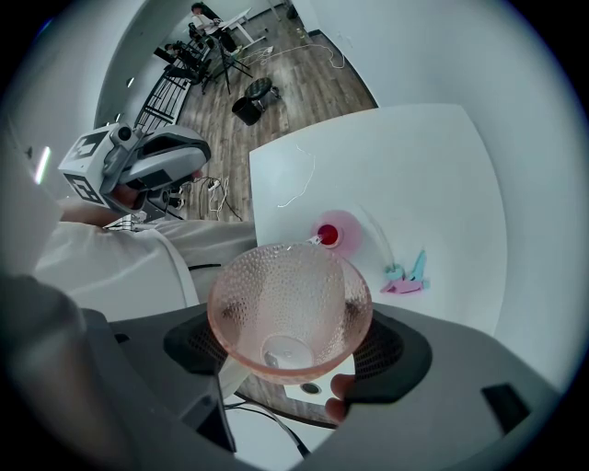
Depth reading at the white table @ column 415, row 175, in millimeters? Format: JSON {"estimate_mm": 208}
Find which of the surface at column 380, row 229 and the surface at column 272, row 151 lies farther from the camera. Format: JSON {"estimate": "surface at column 272, row 151"}
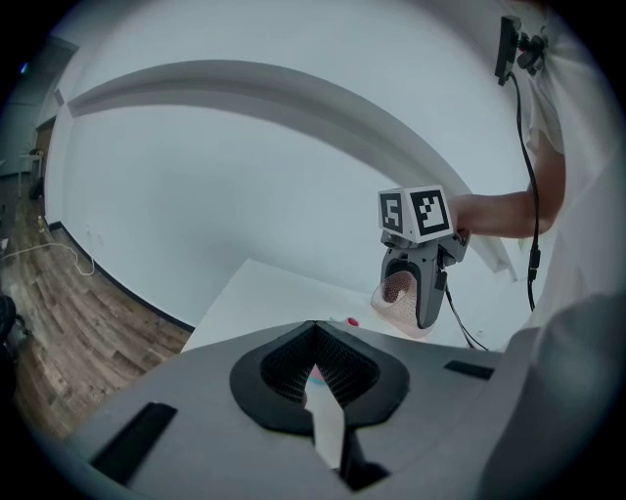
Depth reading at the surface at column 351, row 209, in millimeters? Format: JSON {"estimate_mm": 631}
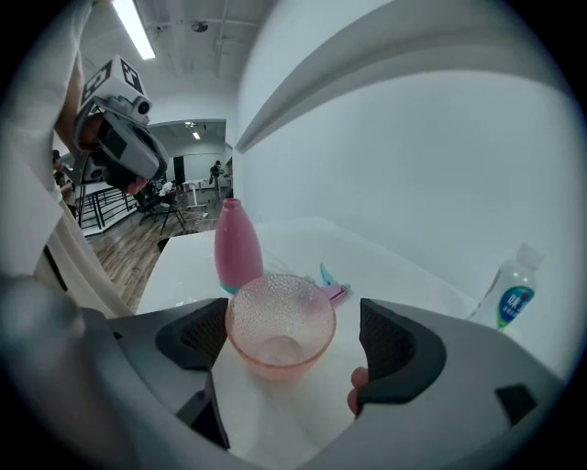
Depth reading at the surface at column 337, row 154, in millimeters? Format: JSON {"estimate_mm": 554}
